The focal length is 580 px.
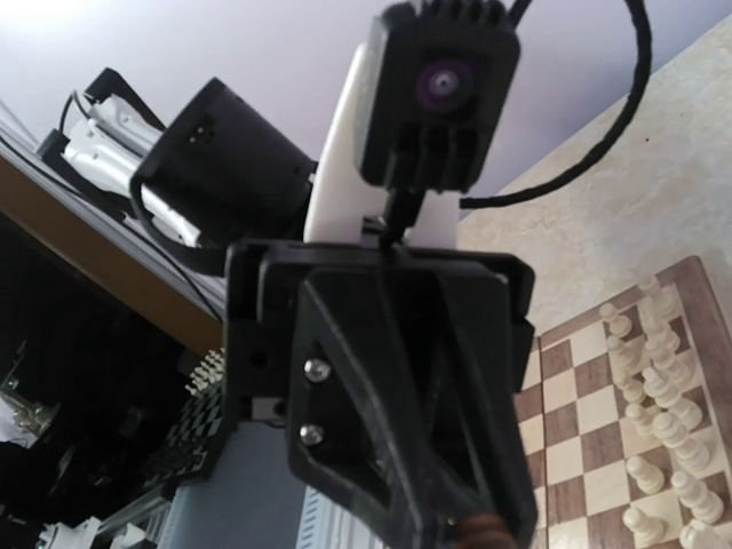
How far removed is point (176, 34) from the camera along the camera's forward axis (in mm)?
729

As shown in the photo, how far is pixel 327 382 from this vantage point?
0.518 feet

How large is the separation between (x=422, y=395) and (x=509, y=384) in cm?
4.4

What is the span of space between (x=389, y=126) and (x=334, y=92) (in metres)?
0.632

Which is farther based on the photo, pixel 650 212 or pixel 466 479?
pixel 650 212

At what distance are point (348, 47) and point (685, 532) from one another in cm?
63.0

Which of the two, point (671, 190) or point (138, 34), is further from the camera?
point (138, 34)

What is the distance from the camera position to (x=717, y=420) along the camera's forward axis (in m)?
0.305

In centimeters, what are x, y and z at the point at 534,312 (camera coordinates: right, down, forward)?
(16.5, 3.6, 54.1)

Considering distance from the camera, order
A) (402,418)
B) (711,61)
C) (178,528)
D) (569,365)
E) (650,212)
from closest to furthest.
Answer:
1. (402,418)
2. (569,365)
3. (650,212)
4. (711,61)
5. (178,528)

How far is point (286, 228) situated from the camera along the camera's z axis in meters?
0.238

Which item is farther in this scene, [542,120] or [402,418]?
[542,120]

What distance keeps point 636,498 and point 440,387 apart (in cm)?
22.9

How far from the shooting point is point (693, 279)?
0.383 meters

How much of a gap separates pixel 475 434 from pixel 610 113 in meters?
0.631

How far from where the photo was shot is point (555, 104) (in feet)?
2.260

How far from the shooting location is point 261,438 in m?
0.807

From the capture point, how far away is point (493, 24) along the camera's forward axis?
0.131 metres

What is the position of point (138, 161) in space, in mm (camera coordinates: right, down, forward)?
(-147, -75, 370)

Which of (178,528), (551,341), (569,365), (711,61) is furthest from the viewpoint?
(178,528)

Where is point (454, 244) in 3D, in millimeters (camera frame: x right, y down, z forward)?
(33, -11, 202)

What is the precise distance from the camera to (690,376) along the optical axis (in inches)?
13.25

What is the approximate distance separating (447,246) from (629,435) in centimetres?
23.3
